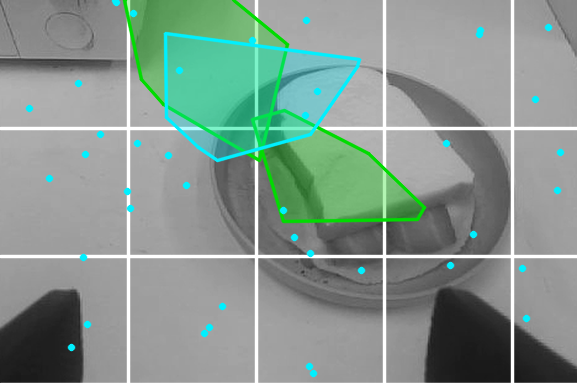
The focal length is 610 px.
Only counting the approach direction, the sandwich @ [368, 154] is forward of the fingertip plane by 28.6 centimetres.
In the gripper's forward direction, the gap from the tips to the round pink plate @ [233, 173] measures 31.9 centimetres.
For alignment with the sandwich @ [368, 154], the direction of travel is right.
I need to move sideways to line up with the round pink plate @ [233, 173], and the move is 1.1 centimetres to the left.
